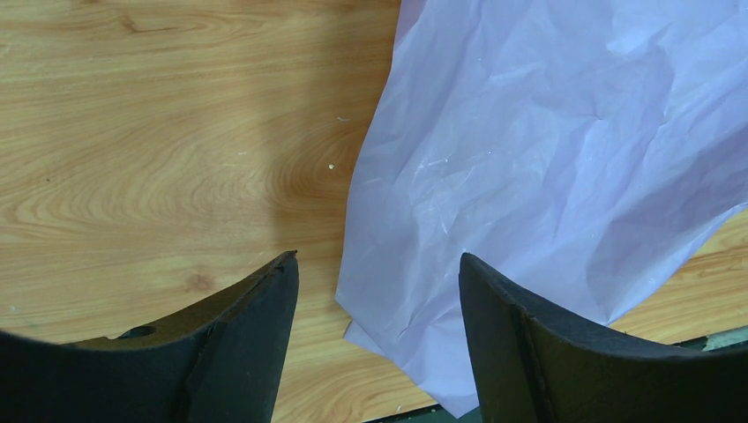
Input: is the paper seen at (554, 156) more right than the gripper fingers
Answer yes or no.
Output: Yes.
Input: Give the along-axis distance from the fingertip plane to the paper. Answer in cm. Tell me briefly.
Output: 6 cm more.
